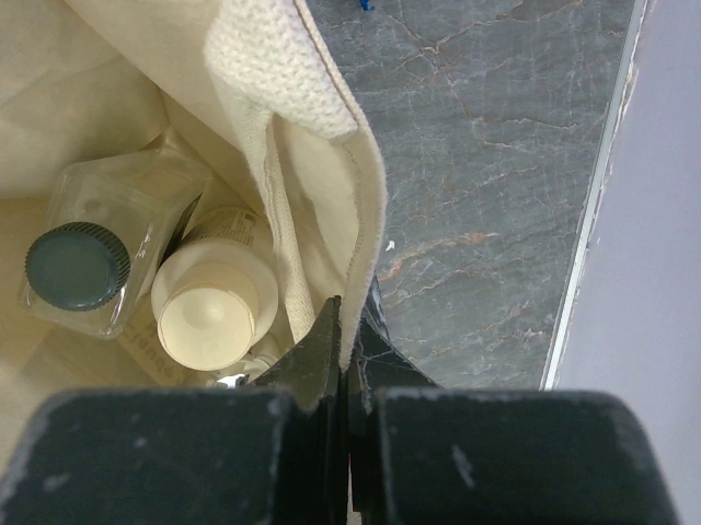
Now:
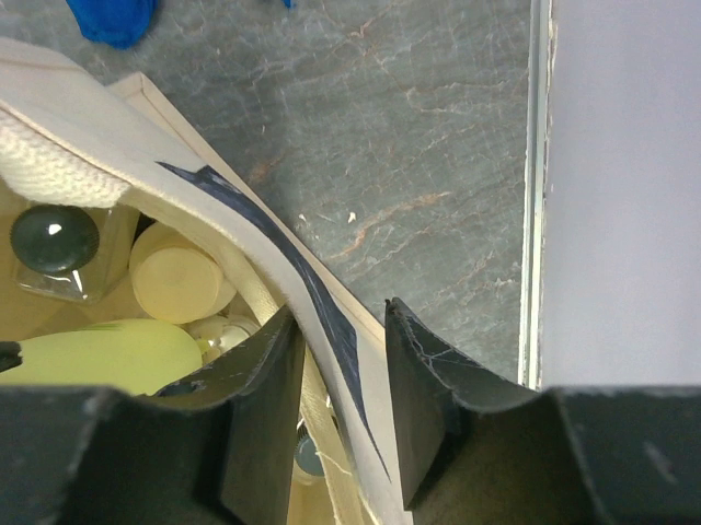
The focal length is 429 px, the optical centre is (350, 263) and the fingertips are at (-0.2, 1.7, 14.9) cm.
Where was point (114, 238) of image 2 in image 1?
[147, 263]
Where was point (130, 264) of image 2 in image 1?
[154, 292]
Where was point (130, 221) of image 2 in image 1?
[165, 240]
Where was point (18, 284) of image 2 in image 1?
[24, 309]
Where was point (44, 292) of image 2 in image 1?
[53, 322]
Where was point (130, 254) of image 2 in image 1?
[155, 279]
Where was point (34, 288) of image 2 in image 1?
[43, 316]
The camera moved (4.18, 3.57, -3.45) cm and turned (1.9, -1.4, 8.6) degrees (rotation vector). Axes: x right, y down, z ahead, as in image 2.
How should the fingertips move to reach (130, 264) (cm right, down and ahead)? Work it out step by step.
Match in image 1: (154, 292)
Lens distortion: small
Corrected for the turn = (154, 292) rotated by (-1.9, 1.4, -8.6) degrees = (173, 334)
Shift in y = 334 - 264 = 70 px
Pixels from centre = 334 - 263 = 71 px
Depth = (focal length * move down - pixels from centre * move ahead) / shift = (429 * 3.57 - 71 * (-3.45)) / 70 = (1531.53 - (-244.95)) / 70 = 1776.48 / 70 = 25.4 cm
Right of the camera = (x - centre x) * depth / focal length = (130 - 350) * 25.4 / 429 = -13.0 cm
Down from the camera = (y - centre y) * depth / focal length = (264 - 263) * 25.4 / 429 = 0.1 cm
From the fingertips = (right, down, depth) - fingertips = (-13.0, 0.1, 25.4) - (-0.2, 1.7, 14.9) = (-12.8, -1.6, 10.5) cm
If I closed now, would that point be between the fingertips? no
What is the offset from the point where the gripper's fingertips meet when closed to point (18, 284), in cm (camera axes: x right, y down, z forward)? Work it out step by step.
Match in image 1: (24, 309)
Lens distortion: small
Corrected for the turn = (24, 309) rotated by (-1.9, 1.4, -8.6) degrees = (50, 369)
Shift in y = 369 - 284 = 85 px
Pixels from centre = 369 - 263 = 106 px
Depth = (focal length * move down - pixels from centre * move ahead) / shift = (429 * 3.57 - 106 * (-3.45)) / 85 = (1531.53 - (-365.7)) / 85 = 1897.23 / 85 = 22.3 cm
Right of the camera: about -17.5 cm
Down from the camera: about 1.1 cm
From the fingertips = (right, down, depth) - fingertips = (-17.5, 1.1, 22.3) - (-0.2, 1.7, 14.9) = (-17.3, -0.6, 7.4) cm
If I closed now, would that point be between the fingertips? no
